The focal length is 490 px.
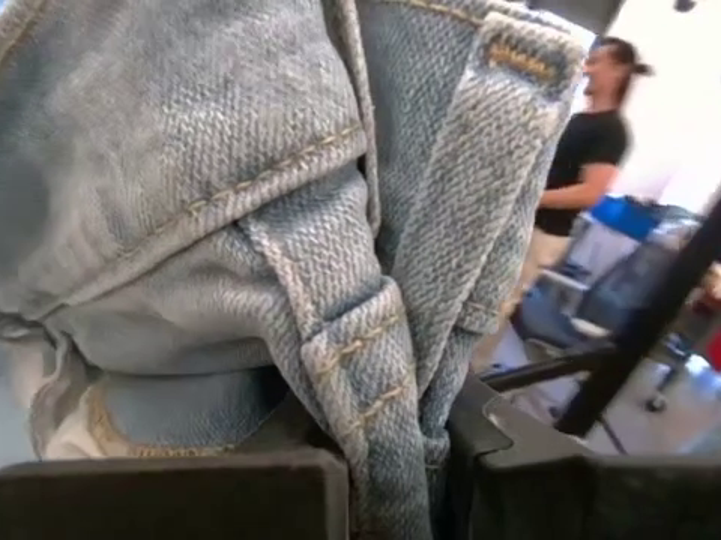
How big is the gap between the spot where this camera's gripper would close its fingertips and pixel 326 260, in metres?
0.045

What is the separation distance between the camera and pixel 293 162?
0.233 feet

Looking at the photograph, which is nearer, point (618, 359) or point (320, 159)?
point (320, 159)

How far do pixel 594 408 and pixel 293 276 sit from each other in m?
0.676

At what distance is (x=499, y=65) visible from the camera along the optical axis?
7.4cm

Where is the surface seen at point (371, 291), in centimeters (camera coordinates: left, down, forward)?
(-0.2, 0.3, 7.3)

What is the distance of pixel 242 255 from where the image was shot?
74 millimetres

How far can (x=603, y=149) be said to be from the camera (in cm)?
223.5

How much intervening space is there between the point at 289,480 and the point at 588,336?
282.8 centimetres

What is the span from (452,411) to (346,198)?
36mm

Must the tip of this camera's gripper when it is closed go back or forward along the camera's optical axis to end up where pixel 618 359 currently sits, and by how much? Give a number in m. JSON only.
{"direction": "forward", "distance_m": 0.515}

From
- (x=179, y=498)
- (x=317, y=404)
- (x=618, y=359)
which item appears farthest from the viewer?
(x=618, y=359)

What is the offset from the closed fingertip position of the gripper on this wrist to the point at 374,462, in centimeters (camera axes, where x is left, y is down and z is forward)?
(0.2, 0.7, -4.2)

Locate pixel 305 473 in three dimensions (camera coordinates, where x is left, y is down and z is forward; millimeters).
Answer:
(4, 14, 34)

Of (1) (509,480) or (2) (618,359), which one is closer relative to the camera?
(1) (509,480)

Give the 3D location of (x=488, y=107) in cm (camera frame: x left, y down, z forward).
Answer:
(-1.9, -2.4, 7.2)

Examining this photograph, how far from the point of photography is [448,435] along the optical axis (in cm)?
6.9

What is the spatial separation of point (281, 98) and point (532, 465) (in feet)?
0.188

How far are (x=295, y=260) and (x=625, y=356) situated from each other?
0.656 m

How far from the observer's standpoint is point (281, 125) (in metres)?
0.070

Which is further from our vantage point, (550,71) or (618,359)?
(618,359)

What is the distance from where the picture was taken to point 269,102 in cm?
7.1

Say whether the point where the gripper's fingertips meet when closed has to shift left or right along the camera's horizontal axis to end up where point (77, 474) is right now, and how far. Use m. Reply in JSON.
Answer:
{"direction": "left", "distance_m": 0.024}

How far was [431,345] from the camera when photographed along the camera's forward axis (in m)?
0.078

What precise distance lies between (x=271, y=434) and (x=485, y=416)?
1.17 inches

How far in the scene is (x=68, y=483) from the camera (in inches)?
1.31

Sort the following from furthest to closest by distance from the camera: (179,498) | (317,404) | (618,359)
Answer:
(618,359) > (317,404) > (179,498)
